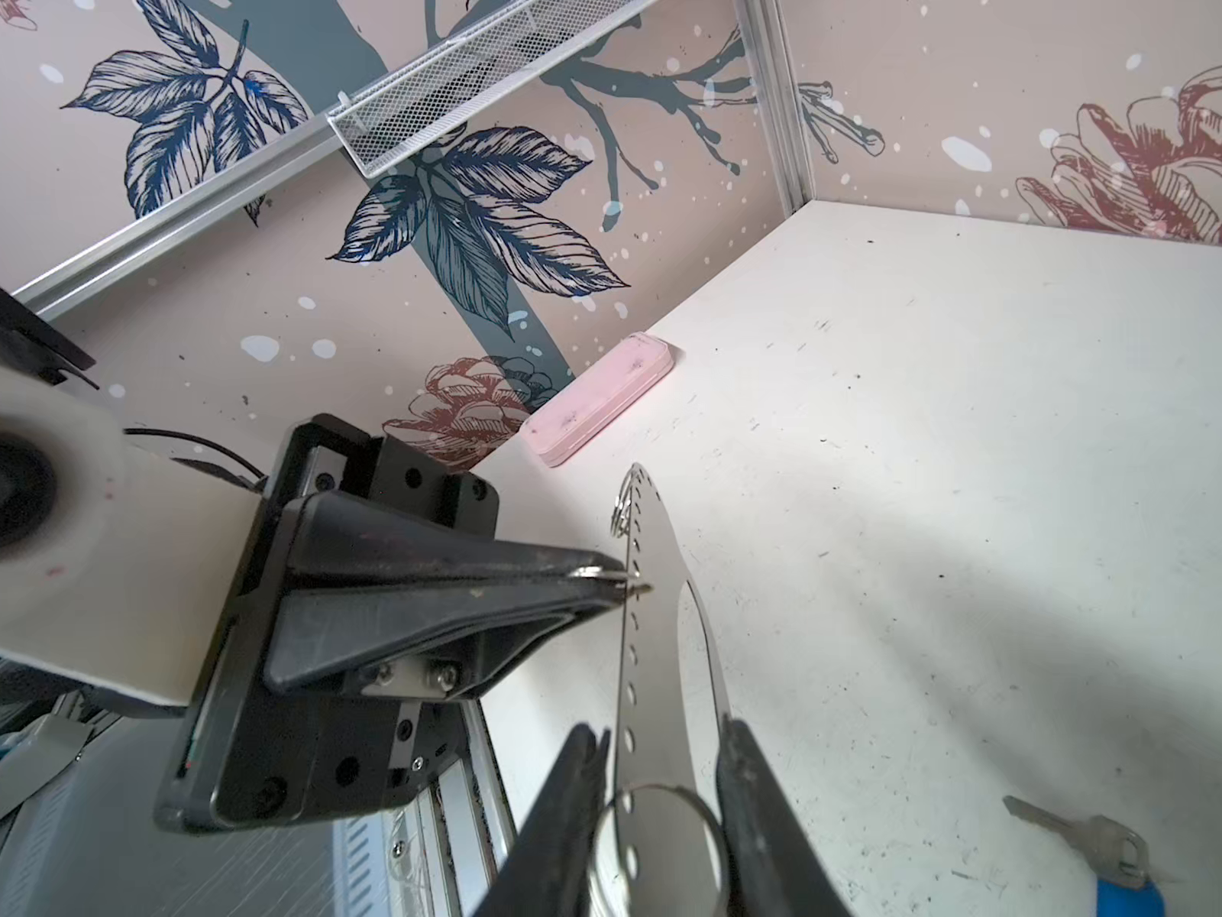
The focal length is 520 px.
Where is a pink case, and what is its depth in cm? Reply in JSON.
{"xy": [628, 371], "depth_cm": 64.0}
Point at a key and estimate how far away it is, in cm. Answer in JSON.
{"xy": [1112, 848], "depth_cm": 23.8}
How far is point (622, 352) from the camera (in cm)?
67.2
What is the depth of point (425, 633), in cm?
12.0
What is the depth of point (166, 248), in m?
0.494
